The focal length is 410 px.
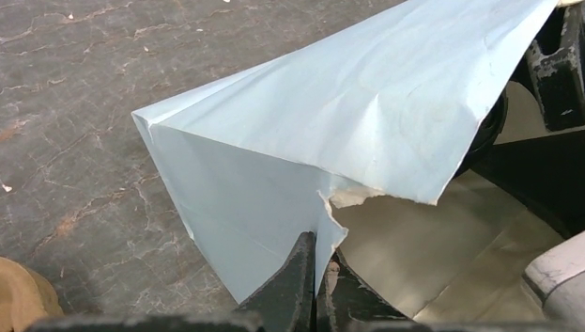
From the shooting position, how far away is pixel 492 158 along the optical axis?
0.219 m

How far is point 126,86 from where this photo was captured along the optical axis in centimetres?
40.1

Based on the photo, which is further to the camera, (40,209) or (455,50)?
(40,209)

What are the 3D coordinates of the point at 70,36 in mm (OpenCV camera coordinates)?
(-213, -124, 416)

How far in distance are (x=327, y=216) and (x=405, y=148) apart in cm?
3.2

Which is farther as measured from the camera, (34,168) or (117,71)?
(117,71)

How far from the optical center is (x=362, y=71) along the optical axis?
0.124 meters

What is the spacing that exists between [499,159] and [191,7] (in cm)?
36.8

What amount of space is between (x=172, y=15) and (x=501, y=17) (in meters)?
0.405

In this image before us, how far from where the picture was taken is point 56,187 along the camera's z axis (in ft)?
1.139

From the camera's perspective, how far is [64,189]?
34.7 cm

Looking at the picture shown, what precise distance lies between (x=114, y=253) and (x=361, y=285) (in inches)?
11.37

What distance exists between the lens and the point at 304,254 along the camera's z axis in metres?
0.117

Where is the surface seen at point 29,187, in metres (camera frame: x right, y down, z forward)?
(-0.213, 0.018, 0.344)

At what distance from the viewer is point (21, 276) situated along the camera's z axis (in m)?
0.245

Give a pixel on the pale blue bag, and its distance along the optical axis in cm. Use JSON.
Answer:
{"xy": [341, 124], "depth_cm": 11.8}

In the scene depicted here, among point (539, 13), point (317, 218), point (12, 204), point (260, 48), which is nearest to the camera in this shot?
point (539, 13)

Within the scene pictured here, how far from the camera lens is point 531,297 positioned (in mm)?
88
